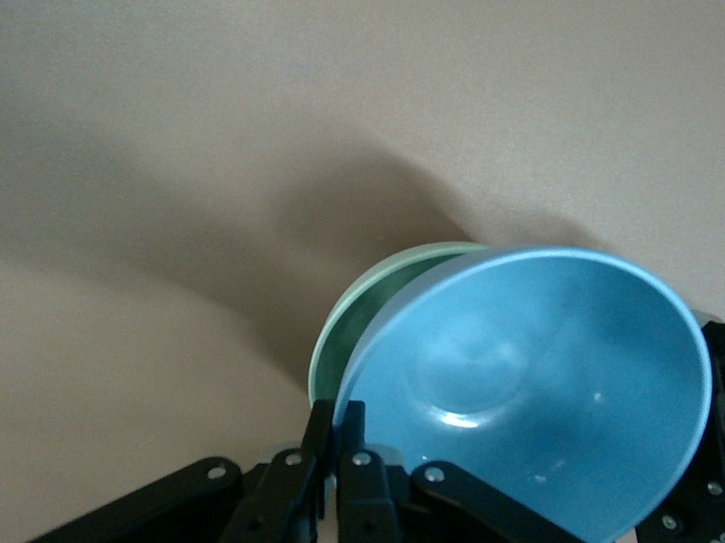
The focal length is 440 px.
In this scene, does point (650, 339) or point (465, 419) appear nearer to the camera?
point (650, 339)

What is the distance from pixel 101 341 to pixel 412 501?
0.660 ft

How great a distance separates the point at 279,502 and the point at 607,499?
0.136 meters

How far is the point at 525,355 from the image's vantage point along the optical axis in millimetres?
189

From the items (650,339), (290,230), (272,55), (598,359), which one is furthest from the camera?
(290,230)

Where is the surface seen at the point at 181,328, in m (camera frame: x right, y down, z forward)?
(-0.100, 0.028, 0.238)

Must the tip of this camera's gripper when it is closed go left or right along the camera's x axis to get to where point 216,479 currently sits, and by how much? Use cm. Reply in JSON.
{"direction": "left", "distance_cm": 2.6}

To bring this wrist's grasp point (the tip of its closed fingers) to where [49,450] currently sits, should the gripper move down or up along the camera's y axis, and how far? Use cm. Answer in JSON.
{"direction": "down", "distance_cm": 4.1}

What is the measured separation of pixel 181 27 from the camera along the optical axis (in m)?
0.188

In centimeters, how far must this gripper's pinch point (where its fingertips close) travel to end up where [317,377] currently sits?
4.3

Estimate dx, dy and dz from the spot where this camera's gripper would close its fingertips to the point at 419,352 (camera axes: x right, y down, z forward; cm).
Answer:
(3.3, -3.0, 2.2)

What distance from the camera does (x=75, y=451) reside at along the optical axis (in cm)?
25.8

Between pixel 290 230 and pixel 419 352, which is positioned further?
pixel 290 230

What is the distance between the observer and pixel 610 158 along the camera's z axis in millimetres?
228

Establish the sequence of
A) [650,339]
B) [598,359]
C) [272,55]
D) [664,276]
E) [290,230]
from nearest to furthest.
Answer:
[650,339] < [598,359] < [272,55] < [290,230] < [664,276]

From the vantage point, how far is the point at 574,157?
0.226 m

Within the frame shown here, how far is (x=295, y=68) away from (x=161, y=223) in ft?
0.325

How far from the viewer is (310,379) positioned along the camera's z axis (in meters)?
0.197

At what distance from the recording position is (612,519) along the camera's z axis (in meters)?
0.161

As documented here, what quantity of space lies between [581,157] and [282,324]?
7.15 inches

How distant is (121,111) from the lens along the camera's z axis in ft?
0.647

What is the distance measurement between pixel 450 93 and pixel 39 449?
303mm

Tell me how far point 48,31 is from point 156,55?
0.043 metres

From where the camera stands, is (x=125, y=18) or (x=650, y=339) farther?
(x=125, y=18)

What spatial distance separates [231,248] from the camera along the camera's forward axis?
22.5 centimetres

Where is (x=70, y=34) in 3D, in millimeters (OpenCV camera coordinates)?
(-125, -103, 185)

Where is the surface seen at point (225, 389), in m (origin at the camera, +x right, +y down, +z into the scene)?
(-0.081, 0.066, 0.254)
